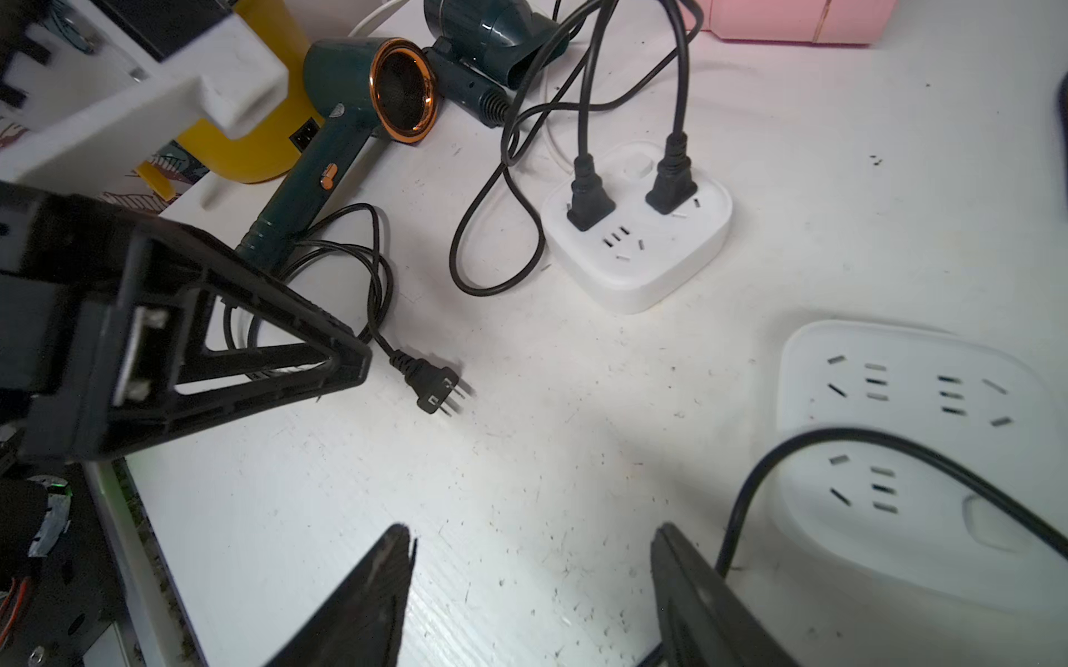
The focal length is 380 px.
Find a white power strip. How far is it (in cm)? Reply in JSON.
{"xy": [639, 253], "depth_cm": 21.6}
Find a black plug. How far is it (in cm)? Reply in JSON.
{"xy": [673, 188], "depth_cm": 21.4}
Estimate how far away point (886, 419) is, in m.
0.153
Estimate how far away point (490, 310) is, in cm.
25.9
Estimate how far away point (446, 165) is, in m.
0.338
